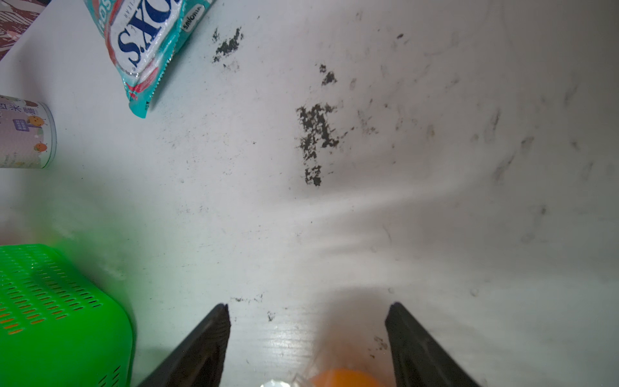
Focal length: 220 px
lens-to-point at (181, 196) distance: 183mm
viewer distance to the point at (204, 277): 180mm
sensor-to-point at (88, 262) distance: 243mm
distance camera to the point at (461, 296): 113mm
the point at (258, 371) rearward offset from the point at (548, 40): 73mm
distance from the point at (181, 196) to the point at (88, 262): 168mm
